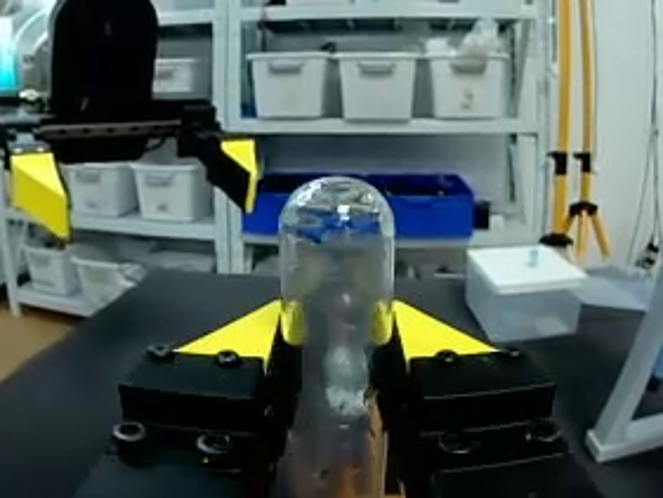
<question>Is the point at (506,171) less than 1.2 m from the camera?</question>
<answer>no</answer>
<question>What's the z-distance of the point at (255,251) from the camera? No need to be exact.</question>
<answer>2.1 m</answer>
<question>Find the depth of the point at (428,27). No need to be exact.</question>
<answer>2.0 m</answer>
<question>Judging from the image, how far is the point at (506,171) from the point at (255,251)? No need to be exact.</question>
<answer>1.2 m</answer>
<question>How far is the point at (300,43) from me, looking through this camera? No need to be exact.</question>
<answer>2.1 m</answer>
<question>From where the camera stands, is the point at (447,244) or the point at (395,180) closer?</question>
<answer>the point at (447,244)</answer>
